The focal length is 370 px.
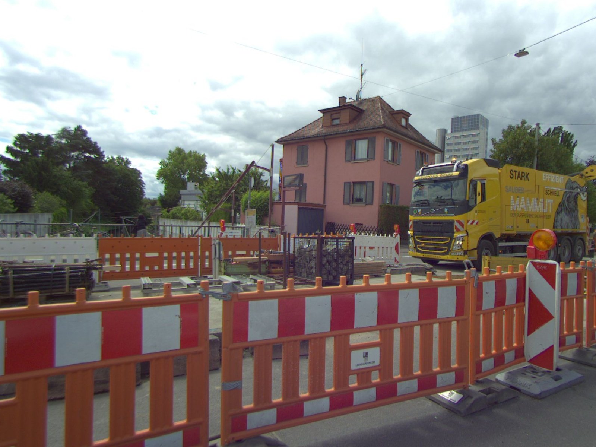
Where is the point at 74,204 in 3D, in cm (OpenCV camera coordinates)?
(-3676, -304, 6155)

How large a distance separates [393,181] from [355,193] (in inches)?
111

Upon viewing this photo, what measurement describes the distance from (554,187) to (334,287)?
13128 millimetres

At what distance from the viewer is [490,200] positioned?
12.5 meters

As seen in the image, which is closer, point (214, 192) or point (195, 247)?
point (195, 247)

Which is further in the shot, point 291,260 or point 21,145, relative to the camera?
point 21,145

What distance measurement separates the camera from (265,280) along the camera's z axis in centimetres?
664

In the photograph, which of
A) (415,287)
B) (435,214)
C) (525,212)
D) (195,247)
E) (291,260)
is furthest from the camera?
(525,212)

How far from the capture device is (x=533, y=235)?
46.7ft

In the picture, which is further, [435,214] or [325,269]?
[435,214]

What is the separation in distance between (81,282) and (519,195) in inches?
557

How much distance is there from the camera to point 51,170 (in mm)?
54978

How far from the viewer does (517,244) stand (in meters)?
14.0

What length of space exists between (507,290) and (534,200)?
42.3 ft

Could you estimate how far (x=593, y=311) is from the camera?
4.48 m

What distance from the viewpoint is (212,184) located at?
33.3m

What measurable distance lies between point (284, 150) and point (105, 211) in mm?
65297

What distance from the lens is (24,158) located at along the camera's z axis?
55266 millimetres

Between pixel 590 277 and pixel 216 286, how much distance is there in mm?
5506

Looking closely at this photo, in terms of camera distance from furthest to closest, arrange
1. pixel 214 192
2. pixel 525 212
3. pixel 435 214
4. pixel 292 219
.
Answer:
pixel 214 192 > pixel 292 219 > pixel 525 212 > pixel 435 214

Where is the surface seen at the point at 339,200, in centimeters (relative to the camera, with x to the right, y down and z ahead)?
(297, -160, 2613)

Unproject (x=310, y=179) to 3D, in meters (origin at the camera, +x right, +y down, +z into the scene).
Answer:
(0.99, -3.21, 27.82)

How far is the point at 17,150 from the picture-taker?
56906 millimetres
